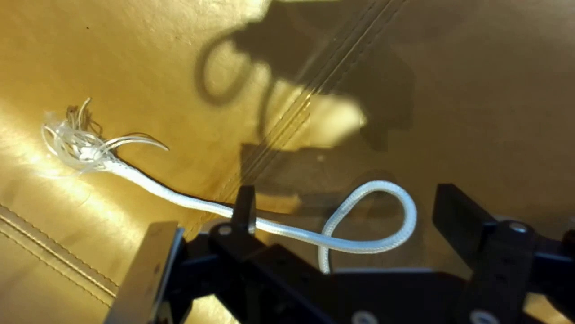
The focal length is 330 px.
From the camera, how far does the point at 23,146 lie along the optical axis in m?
0.23

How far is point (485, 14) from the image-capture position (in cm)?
16.8

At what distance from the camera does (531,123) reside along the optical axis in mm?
177

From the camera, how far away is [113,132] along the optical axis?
0.729 feet

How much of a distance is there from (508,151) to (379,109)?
0.242 feet

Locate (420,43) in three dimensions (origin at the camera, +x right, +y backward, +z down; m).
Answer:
(0.073, -0.179, -0.065)

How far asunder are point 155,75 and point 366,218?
0.16 meters

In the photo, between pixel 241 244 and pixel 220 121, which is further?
pixel 220 121

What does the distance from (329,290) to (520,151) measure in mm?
159

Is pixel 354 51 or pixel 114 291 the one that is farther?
pixel 114 291

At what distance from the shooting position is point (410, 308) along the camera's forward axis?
79 millimetres

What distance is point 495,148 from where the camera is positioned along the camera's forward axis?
18.3 centimetres

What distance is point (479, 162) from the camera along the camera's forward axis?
0.19 m

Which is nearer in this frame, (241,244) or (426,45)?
(241,244)

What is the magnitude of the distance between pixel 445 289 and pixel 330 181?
0.405 ft

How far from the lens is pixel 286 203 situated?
215 millimetres

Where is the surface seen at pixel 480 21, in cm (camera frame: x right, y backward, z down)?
(10.0, -16.9, -7.2)

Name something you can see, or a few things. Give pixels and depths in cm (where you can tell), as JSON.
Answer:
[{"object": "tan leather chair seat", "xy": [148, 77], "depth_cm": 20.9}, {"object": "thin white rope", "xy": [288, 230]}]
